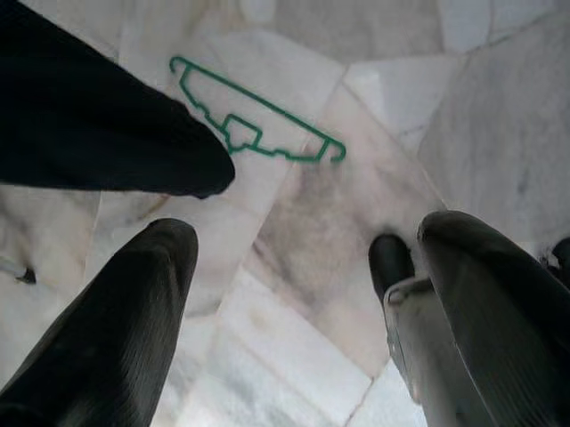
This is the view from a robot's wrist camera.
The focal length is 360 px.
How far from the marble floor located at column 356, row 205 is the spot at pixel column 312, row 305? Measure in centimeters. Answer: I'd say 19 centimeters.
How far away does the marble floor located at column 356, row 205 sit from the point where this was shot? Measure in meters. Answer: Approximately 0.62 meters.
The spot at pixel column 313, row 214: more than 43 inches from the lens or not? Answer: Nope.
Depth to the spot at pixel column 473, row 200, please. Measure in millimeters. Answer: The camera is 583 millimeters from the spot at pixel column 473, row 200.
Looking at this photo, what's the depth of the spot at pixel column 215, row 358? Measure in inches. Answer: I'd estimate 27 inches.
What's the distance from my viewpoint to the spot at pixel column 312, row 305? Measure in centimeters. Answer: Estimated at 64 centimeters.
